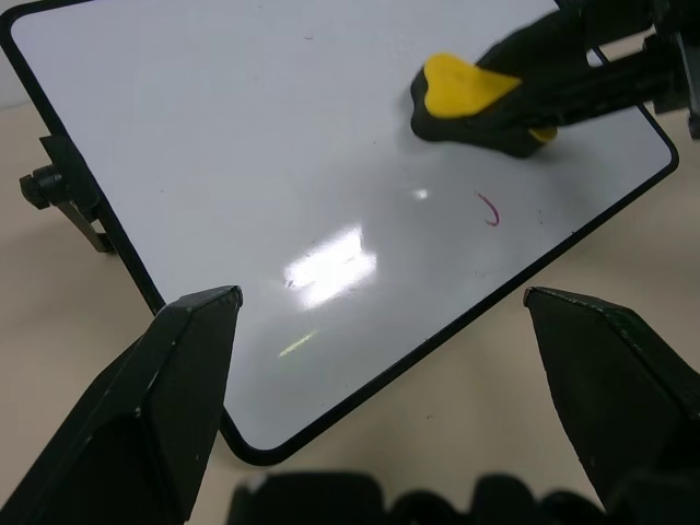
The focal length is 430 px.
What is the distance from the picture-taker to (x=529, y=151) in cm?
20.9

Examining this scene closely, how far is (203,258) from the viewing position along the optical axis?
154 millimetres

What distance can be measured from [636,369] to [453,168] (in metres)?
0.148

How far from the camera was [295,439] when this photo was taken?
5.57 inches

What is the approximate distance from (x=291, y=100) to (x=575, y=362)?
6.06 inches

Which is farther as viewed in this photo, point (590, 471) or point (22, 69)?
point (22, 69)

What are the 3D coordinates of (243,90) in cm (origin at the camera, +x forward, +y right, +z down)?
(18.1, -4.5, -7.5)

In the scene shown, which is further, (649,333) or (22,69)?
(22,69)

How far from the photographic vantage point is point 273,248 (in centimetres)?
16.4

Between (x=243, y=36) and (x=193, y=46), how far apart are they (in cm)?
2.3

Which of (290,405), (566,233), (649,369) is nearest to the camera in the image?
(649,369)

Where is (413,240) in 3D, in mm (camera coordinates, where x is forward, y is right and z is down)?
(183, 26, -12)

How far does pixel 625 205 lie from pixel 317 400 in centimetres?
18.6

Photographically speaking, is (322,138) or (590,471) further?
(322,138)

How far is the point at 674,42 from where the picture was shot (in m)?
0.155

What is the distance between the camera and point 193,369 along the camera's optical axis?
2.91 inches

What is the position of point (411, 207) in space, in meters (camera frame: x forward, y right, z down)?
(0.188, 0.026, -0.026)

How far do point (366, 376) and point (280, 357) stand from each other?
3.2cm

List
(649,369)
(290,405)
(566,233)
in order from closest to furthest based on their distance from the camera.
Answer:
(649,369), (290,405), (566,233)

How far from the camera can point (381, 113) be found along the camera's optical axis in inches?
7.90

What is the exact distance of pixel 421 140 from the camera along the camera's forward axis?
203 mm

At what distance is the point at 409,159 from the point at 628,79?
88 mm

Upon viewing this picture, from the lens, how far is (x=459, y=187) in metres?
0.200
